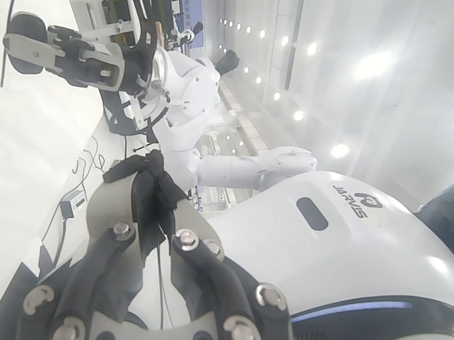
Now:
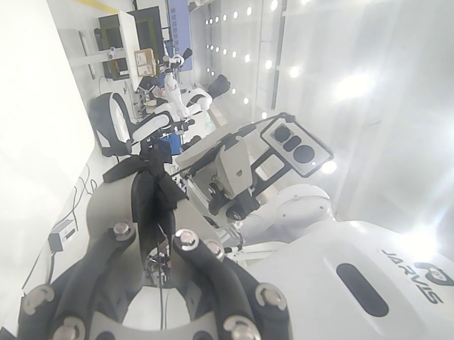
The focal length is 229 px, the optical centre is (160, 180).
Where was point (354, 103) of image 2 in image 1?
[371, 82]
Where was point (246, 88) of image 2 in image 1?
[260, 67]
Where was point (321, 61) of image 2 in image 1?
[340, 37]
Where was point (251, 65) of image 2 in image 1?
[266, 41]
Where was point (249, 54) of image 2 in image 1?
[265, 30]
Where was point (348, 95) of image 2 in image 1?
[366, 74]
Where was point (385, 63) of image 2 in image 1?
[408, 39]
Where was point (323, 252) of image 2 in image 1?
[289, 192]
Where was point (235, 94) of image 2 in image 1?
[247, 73]
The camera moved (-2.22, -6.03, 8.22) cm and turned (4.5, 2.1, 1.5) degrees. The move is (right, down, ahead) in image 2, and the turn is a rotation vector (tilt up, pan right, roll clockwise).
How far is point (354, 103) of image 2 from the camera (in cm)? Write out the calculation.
Match in image 1: (371, 82)
Lens distortion: small
Without the rotation = (371, 82) rotated by (-4.5, -2.1, -1.5) degrees = (348, 100)
Disparity in x = 348 - 354 = -6 px, too small to triangulate
Depth by eye ~ 358.1 cm
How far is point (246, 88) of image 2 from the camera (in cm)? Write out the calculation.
Match in image 1: (260, 67)
Lens distortion: small
Without the rotation = (260, 67) rotated by (-4.5, -2.1, -1.5) degrees = (244, 88)
Disparity in x = 244 - 246 = -2 px, too small to triangulate
Depth by eye ~ 632.0 cm
